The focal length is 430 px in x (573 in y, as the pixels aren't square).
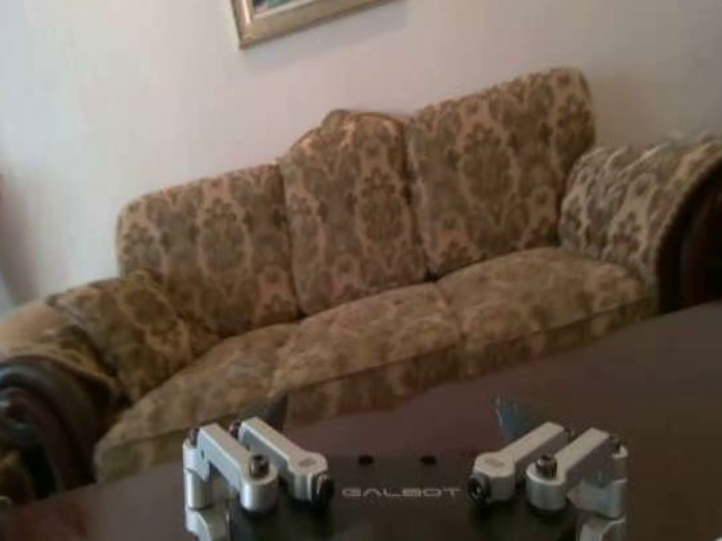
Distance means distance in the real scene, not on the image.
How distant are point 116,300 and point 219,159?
78.1cm

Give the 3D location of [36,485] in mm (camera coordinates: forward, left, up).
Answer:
(1375, 1041, -516)

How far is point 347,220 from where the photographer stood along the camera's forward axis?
5.723 feet

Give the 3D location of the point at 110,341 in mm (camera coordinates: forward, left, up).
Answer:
(1379, 807, -171)

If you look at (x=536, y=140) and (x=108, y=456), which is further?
(x=536, y=140)

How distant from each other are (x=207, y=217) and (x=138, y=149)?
577 millimetres

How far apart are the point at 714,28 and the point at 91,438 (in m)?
2.748

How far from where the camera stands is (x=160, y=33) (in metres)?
1.984

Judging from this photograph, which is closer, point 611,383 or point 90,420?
point 611,383

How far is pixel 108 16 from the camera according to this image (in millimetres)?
1982

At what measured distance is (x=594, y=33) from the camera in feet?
6.276

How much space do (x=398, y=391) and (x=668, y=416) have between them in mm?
677

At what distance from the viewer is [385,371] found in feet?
3.765

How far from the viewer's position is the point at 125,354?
4.515ft

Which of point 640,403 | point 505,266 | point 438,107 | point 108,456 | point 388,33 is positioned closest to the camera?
point 640,403

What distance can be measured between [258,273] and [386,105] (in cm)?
82.9

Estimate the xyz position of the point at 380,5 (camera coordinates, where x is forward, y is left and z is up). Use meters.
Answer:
(1.950, -0.089, 0.911)

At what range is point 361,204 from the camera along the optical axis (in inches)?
68.64

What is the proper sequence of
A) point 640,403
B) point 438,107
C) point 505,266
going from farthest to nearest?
1. point 438,107
2. point 505,266
3. point 640,403

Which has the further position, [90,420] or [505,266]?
[505,266]

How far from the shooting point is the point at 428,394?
776 millimetres

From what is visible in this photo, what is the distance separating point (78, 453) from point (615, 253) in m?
1.660

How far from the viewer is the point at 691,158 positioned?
1.107 meters
